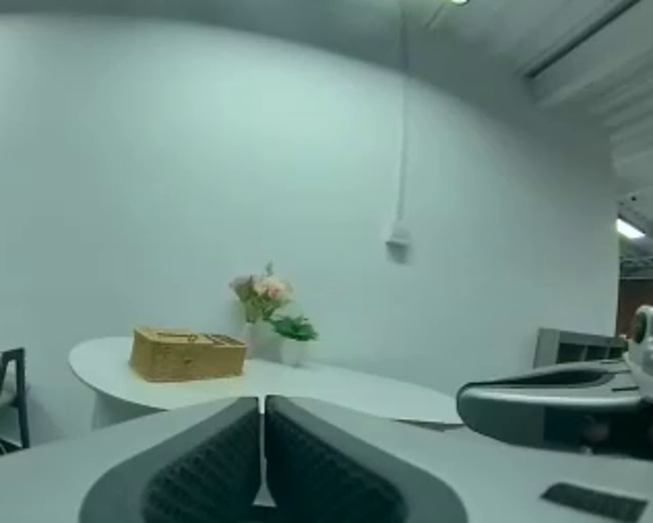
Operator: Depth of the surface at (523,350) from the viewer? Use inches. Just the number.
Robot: 63.9
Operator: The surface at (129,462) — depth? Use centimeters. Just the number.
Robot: 5.7
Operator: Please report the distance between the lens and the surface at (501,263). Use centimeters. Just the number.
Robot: 159.7
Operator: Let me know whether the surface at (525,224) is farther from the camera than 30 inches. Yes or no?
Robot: yes
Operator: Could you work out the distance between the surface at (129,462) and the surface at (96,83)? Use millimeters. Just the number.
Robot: 1687
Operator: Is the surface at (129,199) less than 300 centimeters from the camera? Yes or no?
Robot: yes
